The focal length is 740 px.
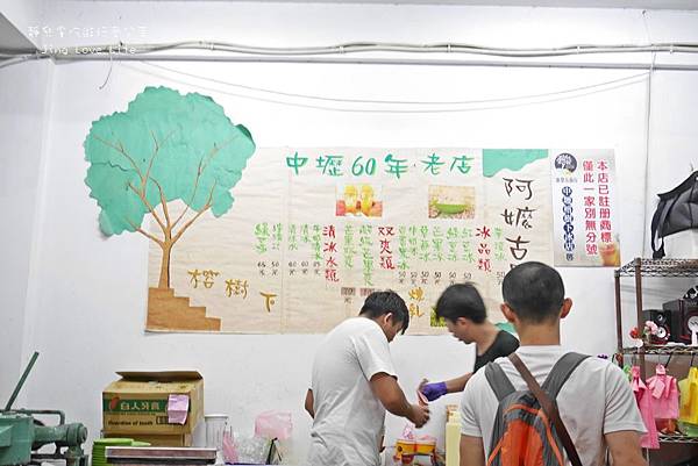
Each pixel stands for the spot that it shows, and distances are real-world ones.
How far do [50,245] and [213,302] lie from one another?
3.20 ft

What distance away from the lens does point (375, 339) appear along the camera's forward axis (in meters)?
3.25

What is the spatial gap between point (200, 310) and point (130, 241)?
22.2 inches

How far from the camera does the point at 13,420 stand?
2709 millimetres

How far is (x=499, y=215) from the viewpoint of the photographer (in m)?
4.26

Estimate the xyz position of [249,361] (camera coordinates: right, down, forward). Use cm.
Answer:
(-55, 71, 409)

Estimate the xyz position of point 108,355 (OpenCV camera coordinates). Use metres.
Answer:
(-1.32, 0.67, 4.07)

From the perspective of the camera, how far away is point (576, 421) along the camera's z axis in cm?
188

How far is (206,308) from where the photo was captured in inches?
162

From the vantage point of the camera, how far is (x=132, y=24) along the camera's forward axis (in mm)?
4418

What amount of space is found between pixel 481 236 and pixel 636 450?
2.43 m

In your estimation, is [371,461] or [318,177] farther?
[318,177]

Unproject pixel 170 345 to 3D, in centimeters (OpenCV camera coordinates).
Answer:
(-99, 62, 410)

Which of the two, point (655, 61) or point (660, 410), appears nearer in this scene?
point (660, 410)

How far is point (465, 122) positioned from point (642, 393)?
5.84ft

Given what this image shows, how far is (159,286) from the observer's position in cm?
414

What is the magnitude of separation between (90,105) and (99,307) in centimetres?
118

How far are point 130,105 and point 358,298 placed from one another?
1741mm

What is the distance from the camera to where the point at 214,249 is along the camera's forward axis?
418 cm

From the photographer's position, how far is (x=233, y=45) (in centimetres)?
436

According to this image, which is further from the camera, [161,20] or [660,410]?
[161,20]
